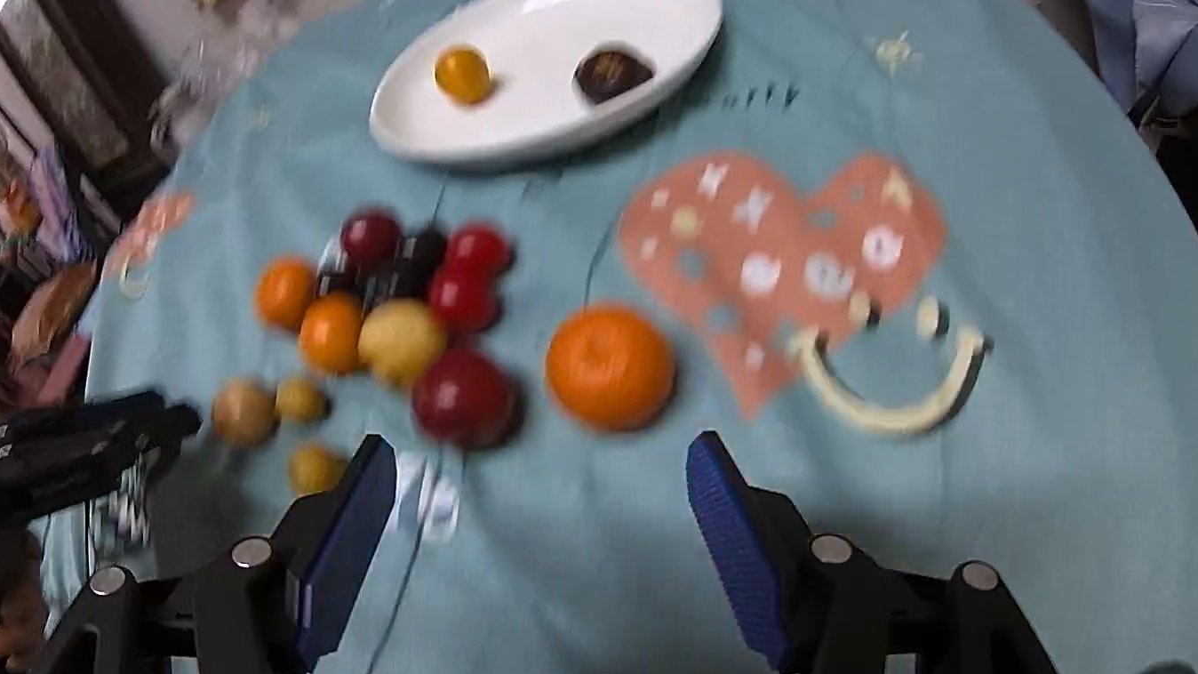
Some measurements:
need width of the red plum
about 4.0 cm
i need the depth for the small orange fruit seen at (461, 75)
about 35.3 cm
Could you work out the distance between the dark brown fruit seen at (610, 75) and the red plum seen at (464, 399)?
about 20.5 cm
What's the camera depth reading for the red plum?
about 19.5 cm
